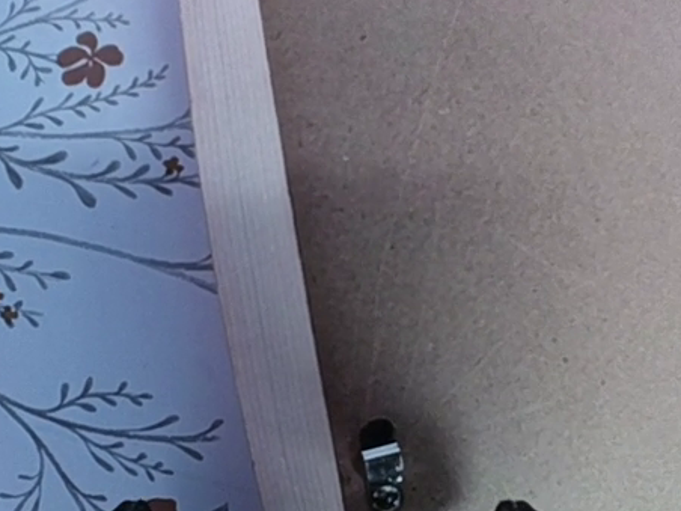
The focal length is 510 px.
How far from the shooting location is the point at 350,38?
11.0 cm

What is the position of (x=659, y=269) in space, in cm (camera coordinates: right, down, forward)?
(8.8, 0.3, 12.3)

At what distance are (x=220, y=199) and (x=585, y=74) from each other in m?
0.099

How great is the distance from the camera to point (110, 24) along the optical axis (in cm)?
10.2

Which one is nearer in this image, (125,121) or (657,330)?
(125,121)

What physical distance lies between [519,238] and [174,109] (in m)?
0.083

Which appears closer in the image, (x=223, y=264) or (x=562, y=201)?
(x=223, y=264)

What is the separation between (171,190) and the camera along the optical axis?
10.4cm

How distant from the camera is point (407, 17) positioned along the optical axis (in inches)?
4.43

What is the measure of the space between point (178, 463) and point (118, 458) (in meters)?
0.014

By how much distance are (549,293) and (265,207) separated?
7.0 centimetres

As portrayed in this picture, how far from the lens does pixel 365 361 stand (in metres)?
0.108

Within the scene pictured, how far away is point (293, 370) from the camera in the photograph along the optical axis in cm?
9.1

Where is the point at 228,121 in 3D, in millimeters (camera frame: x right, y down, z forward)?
(-20, -25, 91)

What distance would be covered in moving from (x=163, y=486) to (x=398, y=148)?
92mm

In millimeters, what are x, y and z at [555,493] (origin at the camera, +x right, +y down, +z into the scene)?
(56, 61, 116)

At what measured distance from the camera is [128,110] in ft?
0.336

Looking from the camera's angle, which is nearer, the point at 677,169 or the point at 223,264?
the point at 223,264

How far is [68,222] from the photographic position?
0.326 ft

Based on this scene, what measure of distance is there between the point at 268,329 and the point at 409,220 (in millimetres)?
40

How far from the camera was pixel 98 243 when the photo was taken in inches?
3.97
